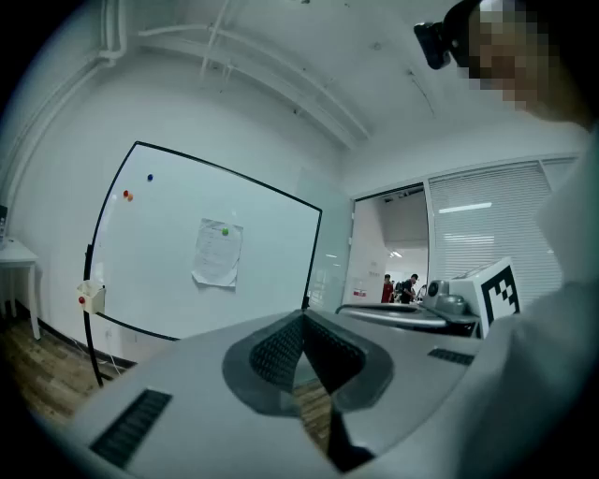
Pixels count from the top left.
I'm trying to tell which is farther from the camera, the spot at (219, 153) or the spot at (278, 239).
the spot at (219, 153)
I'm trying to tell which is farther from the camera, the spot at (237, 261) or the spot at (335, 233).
the spot at (335, 233)
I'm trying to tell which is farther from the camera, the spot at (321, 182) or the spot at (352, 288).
the spot at (352, 288)
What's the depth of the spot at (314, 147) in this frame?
About 1.84 m.
